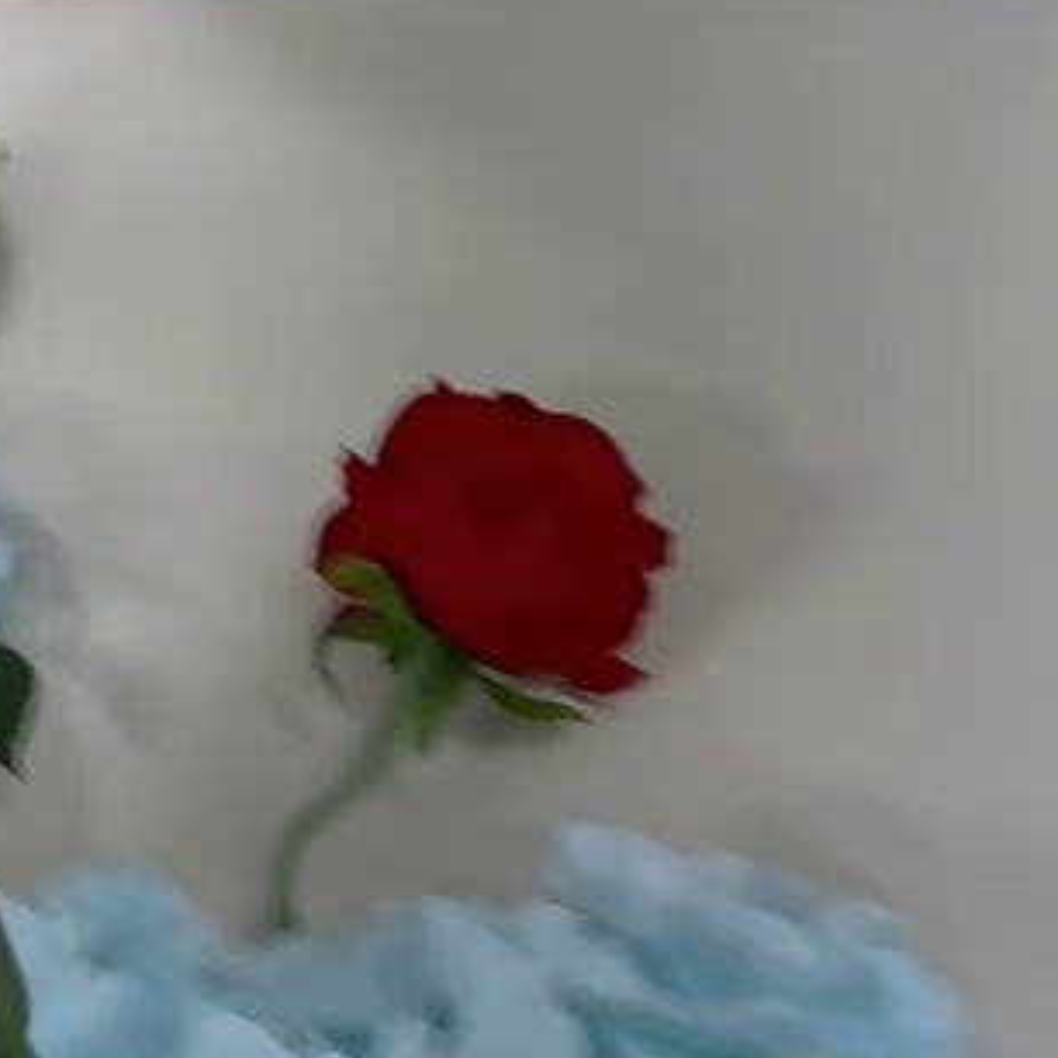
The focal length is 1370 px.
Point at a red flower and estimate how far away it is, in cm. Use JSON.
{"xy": [523, 541], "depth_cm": 31.6}
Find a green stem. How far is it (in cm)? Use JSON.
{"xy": [399, 724], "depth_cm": 38.0}
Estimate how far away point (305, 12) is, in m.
0.488
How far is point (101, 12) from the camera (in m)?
0.541
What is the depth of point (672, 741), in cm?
34.4
